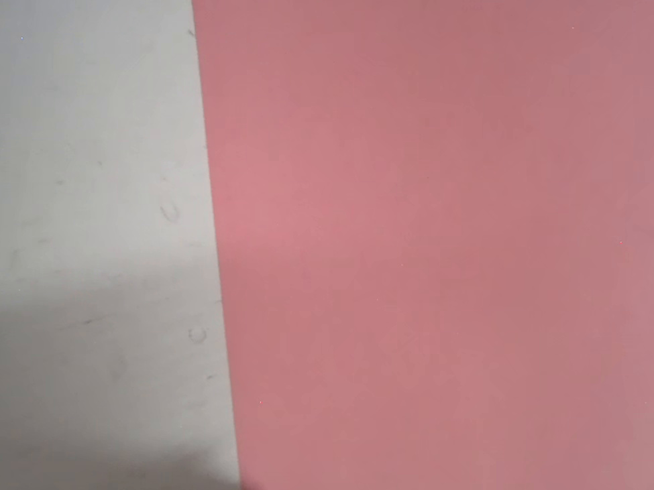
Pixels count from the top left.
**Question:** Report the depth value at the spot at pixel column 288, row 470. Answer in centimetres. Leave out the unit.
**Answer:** 9.7

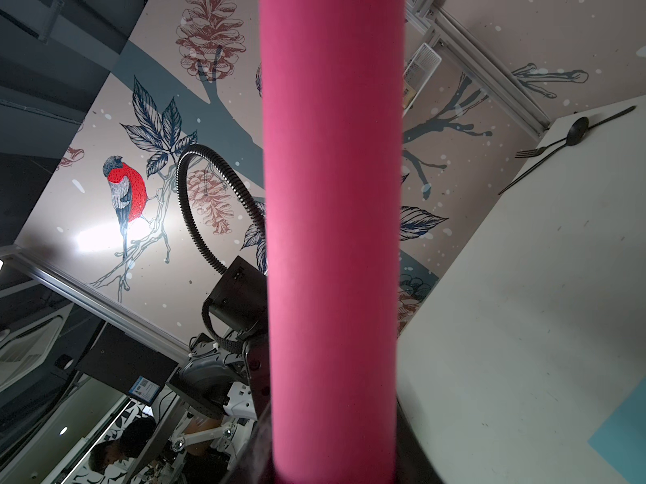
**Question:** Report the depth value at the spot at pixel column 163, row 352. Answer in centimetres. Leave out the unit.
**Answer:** 75.5

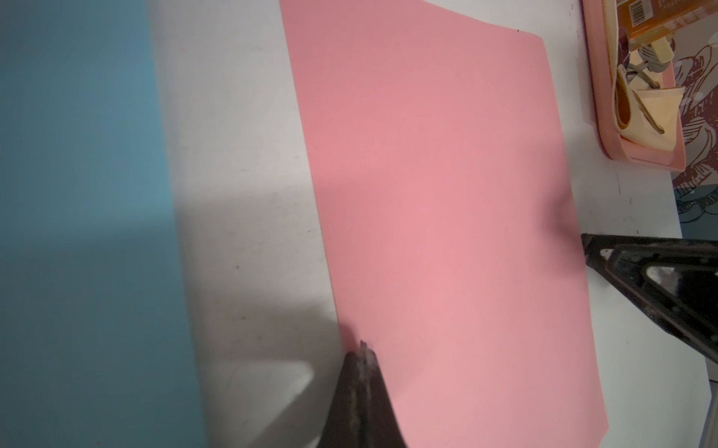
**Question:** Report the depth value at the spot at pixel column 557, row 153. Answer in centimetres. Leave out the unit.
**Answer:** 19.6

